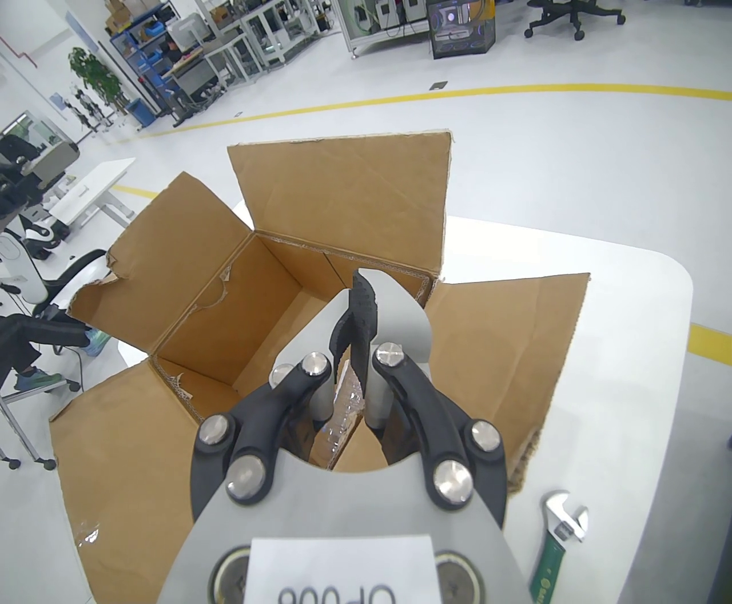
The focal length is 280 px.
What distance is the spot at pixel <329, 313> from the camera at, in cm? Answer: 11.4 centimeters.
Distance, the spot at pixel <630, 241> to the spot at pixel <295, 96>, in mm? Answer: 3285 millimeters.
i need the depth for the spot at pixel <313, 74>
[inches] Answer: 124.8 inches.
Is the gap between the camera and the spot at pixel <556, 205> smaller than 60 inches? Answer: Yes.
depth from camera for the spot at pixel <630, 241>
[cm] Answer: 94.5 centimeters.
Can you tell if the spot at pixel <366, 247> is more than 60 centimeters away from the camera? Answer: No.
